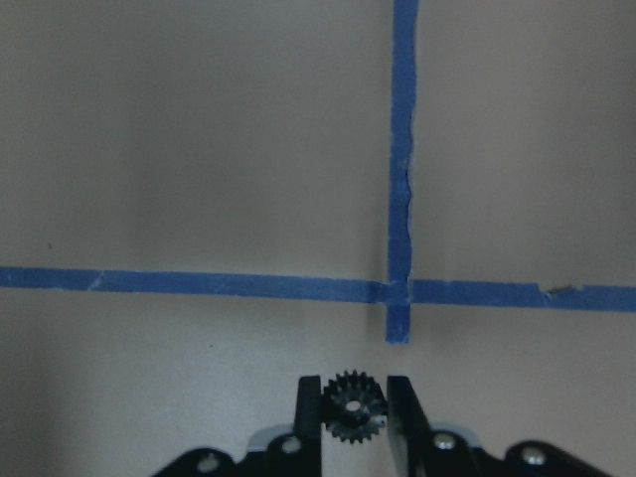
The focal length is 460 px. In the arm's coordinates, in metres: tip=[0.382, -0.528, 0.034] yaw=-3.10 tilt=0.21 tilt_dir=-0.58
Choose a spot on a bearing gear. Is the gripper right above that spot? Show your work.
Bearing gear: at (350, 402)
Going straight down, the gripper lands at: (354, 404)
Error right in the picture: about -0.001 m
Error up in the picture: about 0.002 m
Picture right, in the arm's axes = (cos(yaw), sin(yaw)) = (cos(-3.10), sin(-3.10)) = (-0.999, -0.042)
Picture up, in the arm's axes = (-sin(yaw), cos(yaw)) = (0.042, -0.999)
Move = error right * picture right + error up * picture up = -0.001 * (-0.999, -0.042) + 0.002 * (0.042, -0.999) = (0.001, -0.002) m
New position = tip + move = (0.382, -0.528) + (0.001, -0.002) = (0.383, -0.530) m
Length of the move = sqrt(0.001^2 + (-0.002)^2) = 0.002 m
Lined up (within 0.02 m)? 0.002 < 0.02, so yes
